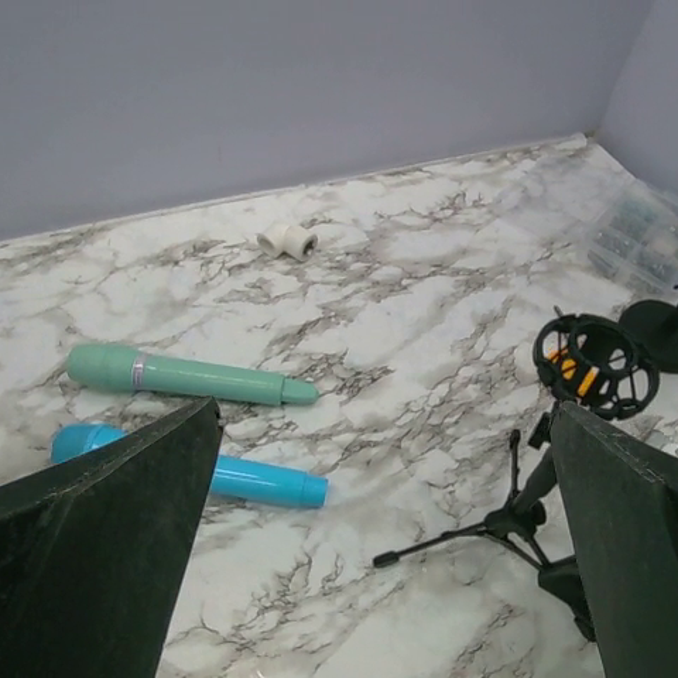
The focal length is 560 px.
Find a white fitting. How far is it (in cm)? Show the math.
Location: (283, 239)
Edges: (257, 236), (316, 245)
Apparent size = sqrt((316 - 257)^2 + (245 - 236)^2) = 60 px
Real size: about 7.1 cm
Distance from the camera = focal length * real size / apparent size = 560 * 7.1 / 60 = 66.3 cm
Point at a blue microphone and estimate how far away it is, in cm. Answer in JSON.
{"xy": [242, 479], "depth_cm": 47.8}
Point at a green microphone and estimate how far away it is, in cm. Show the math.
Location: (100, 366)
Edges: (66, 363), (314, 387)
Apparent size = sqrt((314 - 66)^2 + (387 - 363)^2) = 249 px
Real size: about 23.1 cm
Distance from the camera = focal length * real size / apparent size = 560 * 23.1 / 249 = 52.0 cm
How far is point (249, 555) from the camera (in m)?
0.469
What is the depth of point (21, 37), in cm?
51.3
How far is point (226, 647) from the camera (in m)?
0.425
